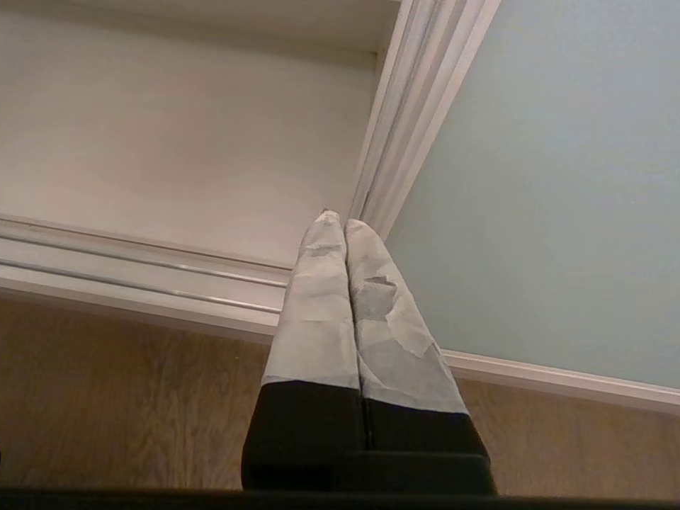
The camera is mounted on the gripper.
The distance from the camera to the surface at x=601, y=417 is 759 mm.
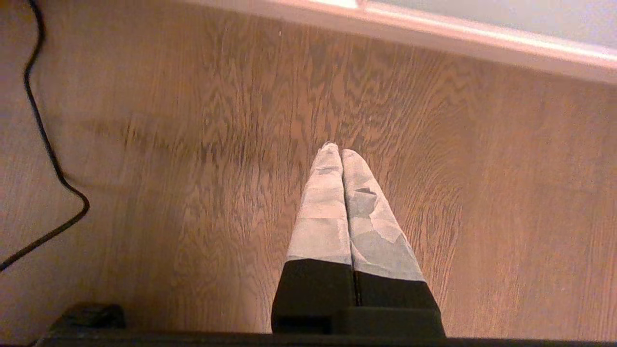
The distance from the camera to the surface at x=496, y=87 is 617 mm.
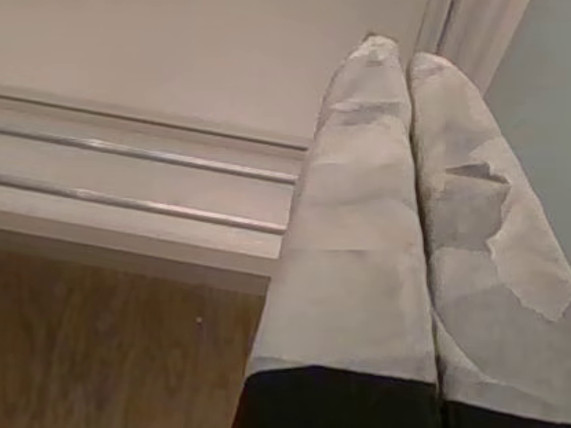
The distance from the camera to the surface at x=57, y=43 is 721 mm.
